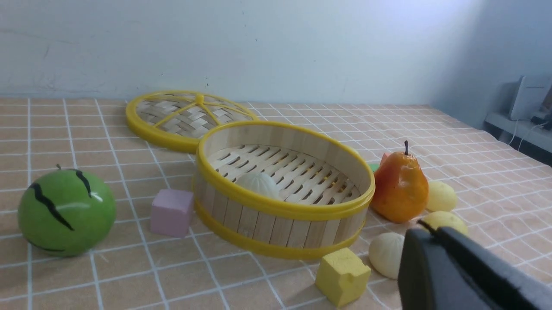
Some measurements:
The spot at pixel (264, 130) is 5 cm above the table.
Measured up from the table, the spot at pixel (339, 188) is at 3 cm.
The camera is 26 cm above the table.
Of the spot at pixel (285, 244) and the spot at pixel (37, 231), the spot at pixel (285, 244) is lower.
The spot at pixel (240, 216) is 3 cm above the table.
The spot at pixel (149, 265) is 0 cm above the table.
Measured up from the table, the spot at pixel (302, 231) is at 4 cm.
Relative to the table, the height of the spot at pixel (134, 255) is 0 cm.
